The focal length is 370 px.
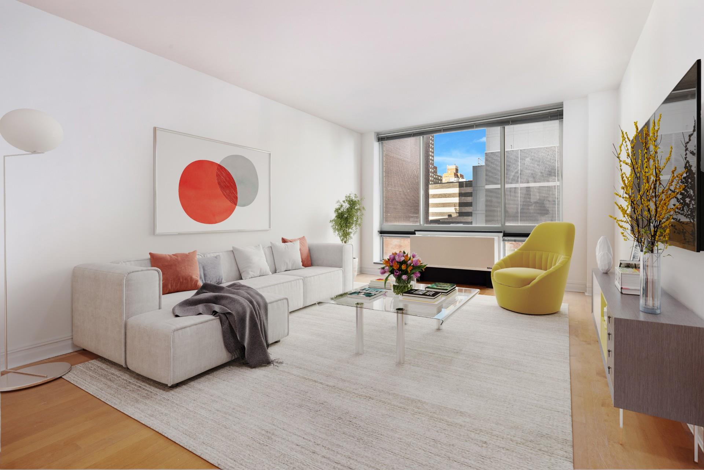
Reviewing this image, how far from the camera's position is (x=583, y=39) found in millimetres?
3520

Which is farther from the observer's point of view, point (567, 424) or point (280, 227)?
point (280, 227)

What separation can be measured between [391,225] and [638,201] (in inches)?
178

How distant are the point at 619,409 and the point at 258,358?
7.55 ft

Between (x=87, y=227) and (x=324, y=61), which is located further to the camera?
(x=324, y=61)

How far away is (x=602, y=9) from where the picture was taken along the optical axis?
302 cm

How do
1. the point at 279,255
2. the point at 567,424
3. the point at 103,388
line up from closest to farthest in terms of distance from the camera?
the point at 567,424 → the point at 103,388 → the point at 279,255

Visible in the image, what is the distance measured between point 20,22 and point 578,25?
14.9ft

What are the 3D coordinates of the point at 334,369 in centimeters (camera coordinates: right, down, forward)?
(-12, 97, 270)

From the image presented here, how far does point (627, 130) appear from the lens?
4.23m

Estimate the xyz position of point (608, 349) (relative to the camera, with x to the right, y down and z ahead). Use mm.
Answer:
(1529, 682, 2219)

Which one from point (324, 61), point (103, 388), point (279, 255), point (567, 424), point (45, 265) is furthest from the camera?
point (279, 255)

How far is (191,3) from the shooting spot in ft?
9.52

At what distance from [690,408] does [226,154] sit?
451 cm

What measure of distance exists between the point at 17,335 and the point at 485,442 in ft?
11.1

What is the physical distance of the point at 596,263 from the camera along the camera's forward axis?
5.13 m

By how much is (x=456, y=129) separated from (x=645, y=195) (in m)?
4.44

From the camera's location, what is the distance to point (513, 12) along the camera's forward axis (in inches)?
119

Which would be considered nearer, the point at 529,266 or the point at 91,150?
the point at 91,150

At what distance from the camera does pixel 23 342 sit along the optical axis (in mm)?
2861

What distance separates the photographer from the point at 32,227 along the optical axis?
9.58 ft

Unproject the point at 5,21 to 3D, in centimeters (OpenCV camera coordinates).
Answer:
(-258, -159, 277)

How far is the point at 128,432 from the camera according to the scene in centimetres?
193
